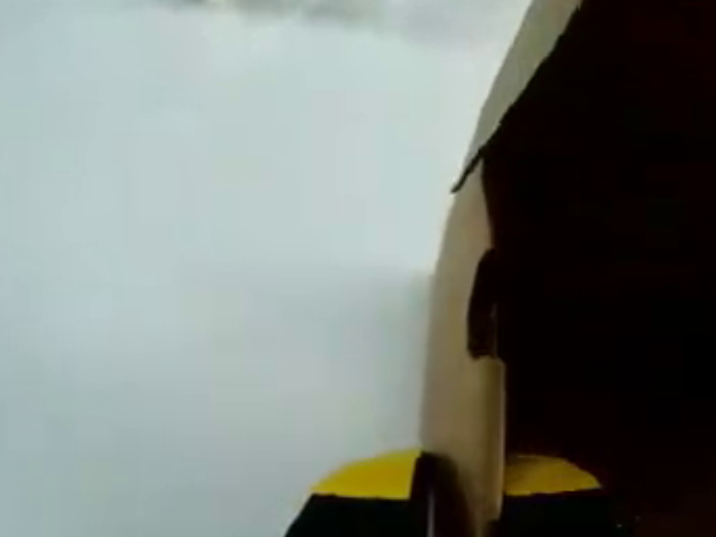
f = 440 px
Query: dist pixel 124,496 to pixel 428,191?
a. 38.2 in
b. 18.0 in
c. 8.5 in
d. 81.3 in
Result: c
Query: Which of pixel 428,191 and pixel 124,496 is at the front, depth-wise?
a. pixel 124,496
b. pixel 428,191
Result: a
Query: In this picture, how far from the camera is pixel 272,105?
a. 6.7 in
b. 11.3 in
Result: b
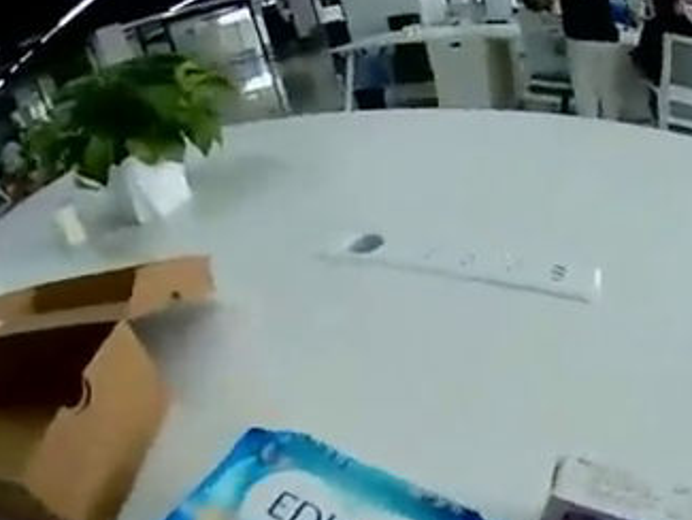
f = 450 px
Query: dist the box at 45,403 to the power strip at 482,271?
a. 9.3 in
b. 18.3 in
Result: b
Query: Which of pixel 116,376 and the box at 45,403 is at the front, depth-wise?
a. pixel 116,376
b. the box at 45,403
Result: a
Query: In this picture, how far from the camera is pixel 320,43?
a. 388.0 in
b. 687.8 in
c. 218.9 in
d. 1219.0 in
Result: c
